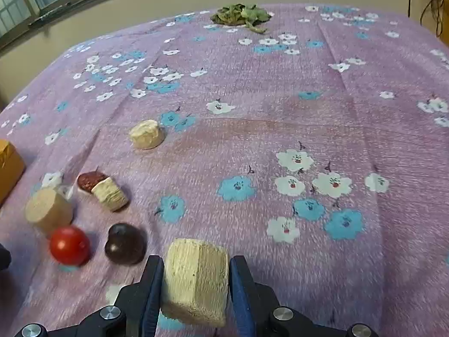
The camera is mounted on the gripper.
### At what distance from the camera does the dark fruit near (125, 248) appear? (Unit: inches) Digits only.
6

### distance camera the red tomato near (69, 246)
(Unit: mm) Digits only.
162

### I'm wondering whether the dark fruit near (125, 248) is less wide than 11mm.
no

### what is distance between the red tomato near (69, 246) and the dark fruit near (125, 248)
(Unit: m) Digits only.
0.04

